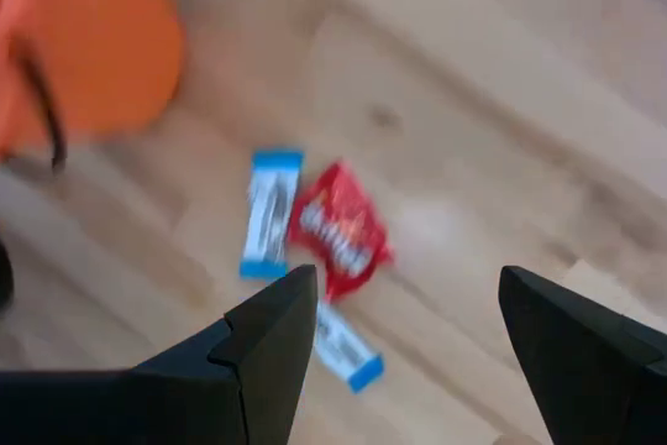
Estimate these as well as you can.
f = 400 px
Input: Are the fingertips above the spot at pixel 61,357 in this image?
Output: yes
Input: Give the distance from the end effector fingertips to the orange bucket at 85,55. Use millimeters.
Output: 196
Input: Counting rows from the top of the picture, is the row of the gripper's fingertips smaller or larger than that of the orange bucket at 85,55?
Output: larger
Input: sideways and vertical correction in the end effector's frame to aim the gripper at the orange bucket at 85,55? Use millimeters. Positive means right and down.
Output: -151, -63
